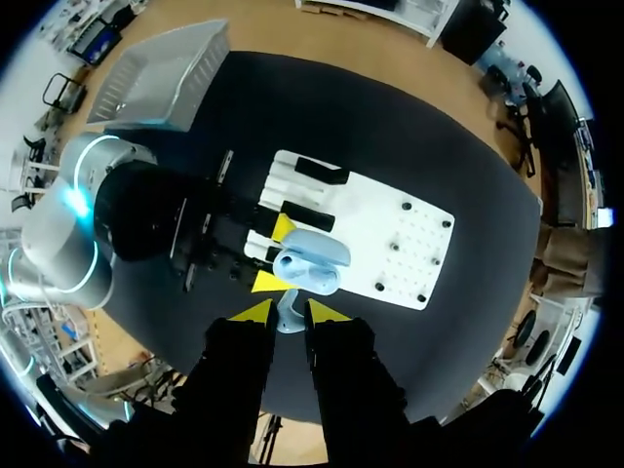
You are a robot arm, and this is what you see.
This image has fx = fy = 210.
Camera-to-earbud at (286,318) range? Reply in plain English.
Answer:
The earbud at (286,318) sits about 10.0 centimeters away.
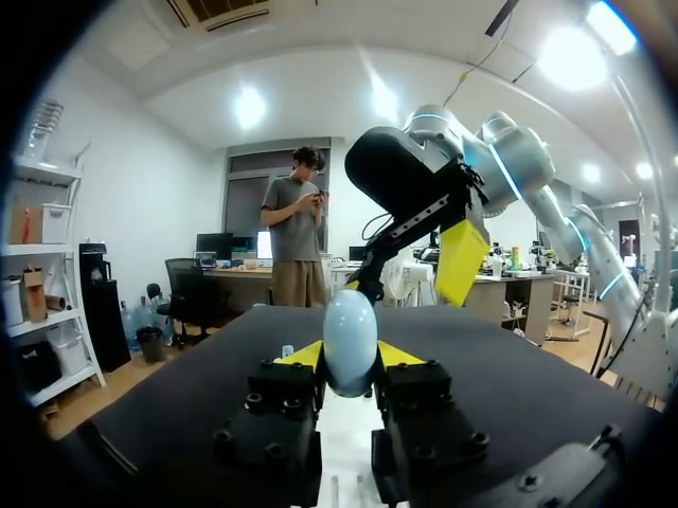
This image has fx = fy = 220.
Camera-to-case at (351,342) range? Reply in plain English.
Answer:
The case at (351,342) sits about 9.6 centimeters away.
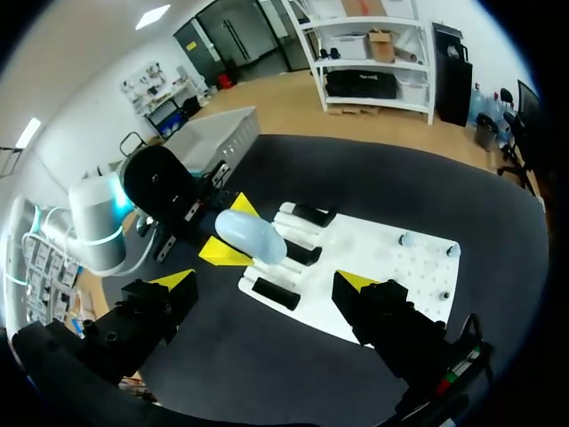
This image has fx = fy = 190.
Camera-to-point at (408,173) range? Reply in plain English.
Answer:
The point at (408,173) sits about 26.1 centimeters away.
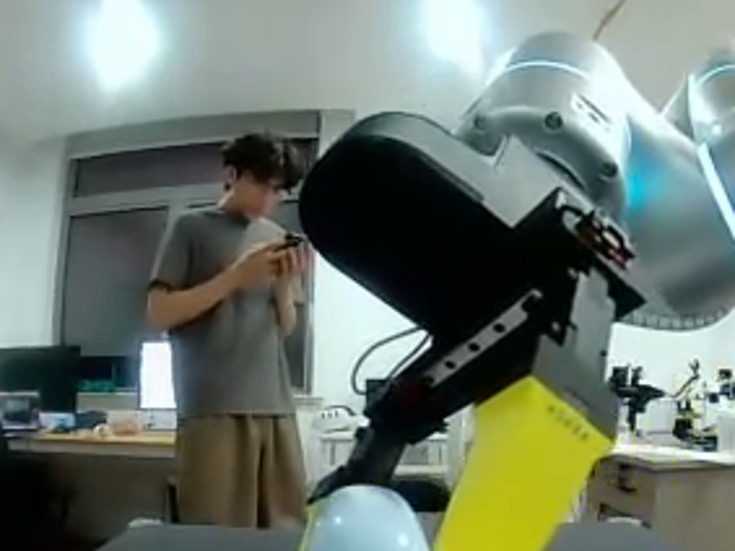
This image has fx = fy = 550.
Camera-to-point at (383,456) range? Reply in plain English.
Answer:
The point at (383,456) sits about 20.5 centimeters away.
